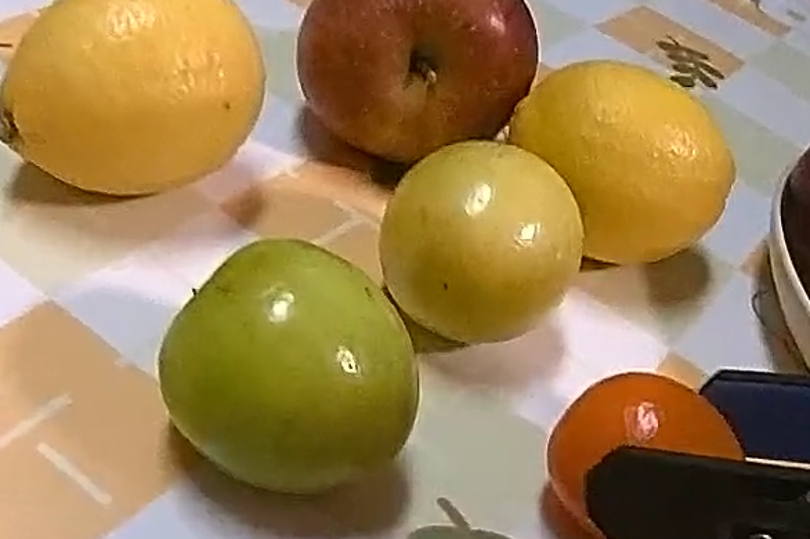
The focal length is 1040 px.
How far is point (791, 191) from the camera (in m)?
0.282
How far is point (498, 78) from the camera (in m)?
0.251
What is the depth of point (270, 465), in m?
0.172
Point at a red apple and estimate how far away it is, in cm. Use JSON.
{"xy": [416, 50], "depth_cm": 24.8}
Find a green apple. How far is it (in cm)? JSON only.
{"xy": [286, 368], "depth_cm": 16.8}
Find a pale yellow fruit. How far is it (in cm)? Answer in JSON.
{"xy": [132, 87], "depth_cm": 20.1}
